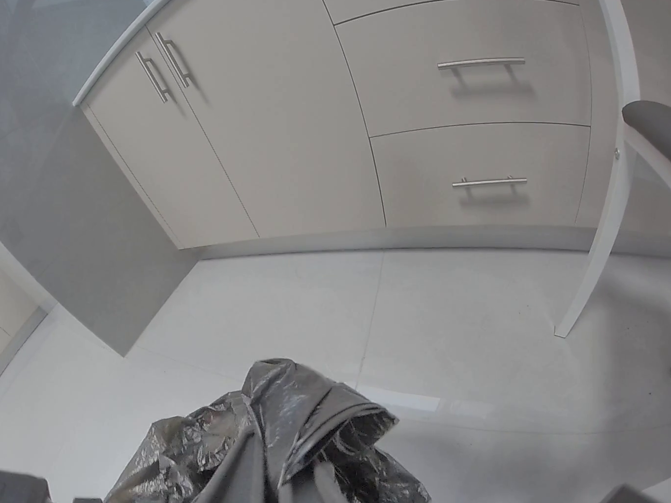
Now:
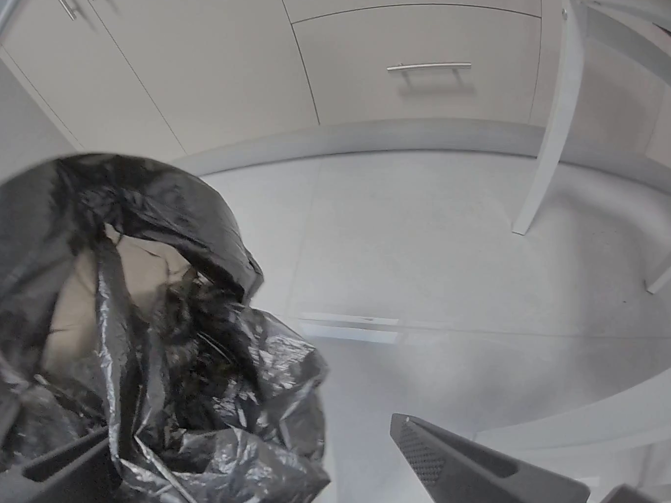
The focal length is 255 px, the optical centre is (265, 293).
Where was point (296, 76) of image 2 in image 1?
[370, 184]
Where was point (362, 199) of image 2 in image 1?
[422, 298]
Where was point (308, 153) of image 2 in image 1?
[372, 245]
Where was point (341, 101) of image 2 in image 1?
[408, 208]
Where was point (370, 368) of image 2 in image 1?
[423, 460]
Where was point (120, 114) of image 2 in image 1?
[202, 194]
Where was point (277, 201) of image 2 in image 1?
[344, 293]
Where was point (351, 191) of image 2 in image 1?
[413, 289]
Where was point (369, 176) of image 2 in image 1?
[429, 274]
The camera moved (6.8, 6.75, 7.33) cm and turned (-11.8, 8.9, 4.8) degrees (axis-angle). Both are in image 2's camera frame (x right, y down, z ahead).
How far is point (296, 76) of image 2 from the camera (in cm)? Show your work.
Same point in image 1: (370, 184)
Lens distortion: too large to triangulate
Estimated depth ≈ 40.9 cm
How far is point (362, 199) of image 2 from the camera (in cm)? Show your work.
Same point in image 1: (422, 298)
Lens distortion: too large to triangulate
Estimated depth ≈ 49.1 cm
